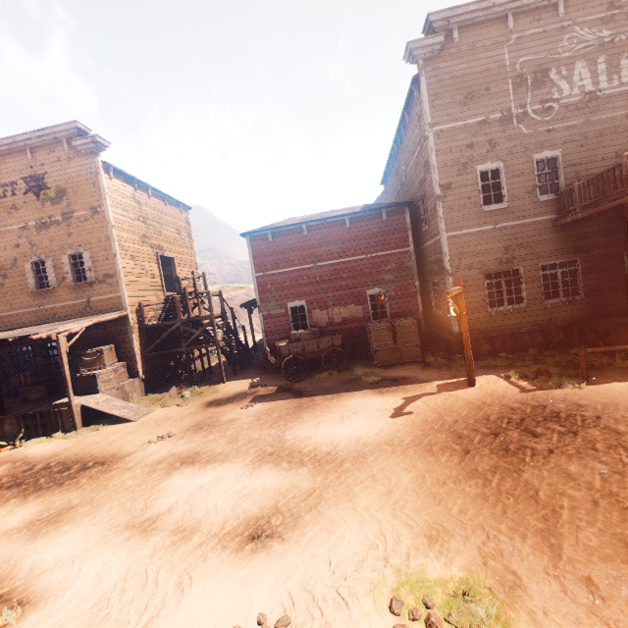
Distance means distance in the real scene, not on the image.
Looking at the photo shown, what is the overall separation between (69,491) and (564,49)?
66.6ft

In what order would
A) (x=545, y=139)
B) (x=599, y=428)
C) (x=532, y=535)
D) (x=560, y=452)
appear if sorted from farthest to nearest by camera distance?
1. (x=545, y=139)
2. (x=599, y=428)
3. (x=560, y=452)
4. (x=532, y=535)

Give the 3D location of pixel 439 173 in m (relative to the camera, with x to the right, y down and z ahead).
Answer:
(4.78, -5.38, 12.01)

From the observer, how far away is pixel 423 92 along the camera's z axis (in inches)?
467

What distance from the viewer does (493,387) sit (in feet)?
30.3

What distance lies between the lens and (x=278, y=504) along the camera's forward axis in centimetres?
543

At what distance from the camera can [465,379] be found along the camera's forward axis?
10336mm

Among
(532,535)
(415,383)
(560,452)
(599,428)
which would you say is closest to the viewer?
(532,535)

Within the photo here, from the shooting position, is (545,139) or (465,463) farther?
(545,139)

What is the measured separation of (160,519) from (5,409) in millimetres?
11587

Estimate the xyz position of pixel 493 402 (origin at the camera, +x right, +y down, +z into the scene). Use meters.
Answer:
(4.69, 2.32, 8.22)

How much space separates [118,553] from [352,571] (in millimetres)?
3701

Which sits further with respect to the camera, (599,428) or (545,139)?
(545,139)

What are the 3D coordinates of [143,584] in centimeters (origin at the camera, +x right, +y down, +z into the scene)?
(-230, 366, 425)

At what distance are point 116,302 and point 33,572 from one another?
12101 millimetres

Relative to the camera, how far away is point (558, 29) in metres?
11.3

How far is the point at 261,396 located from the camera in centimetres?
1204

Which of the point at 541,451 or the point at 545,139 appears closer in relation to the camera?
the point at 541,451

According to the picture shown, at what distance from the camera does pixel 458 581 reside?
359 centimetres

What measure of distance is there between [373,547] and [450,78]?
48.4 ft

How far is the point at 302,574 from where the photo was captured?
3992mm

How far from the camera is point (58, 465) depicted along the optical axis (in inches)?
339

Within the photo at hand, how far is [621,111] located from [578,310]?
7209 mm
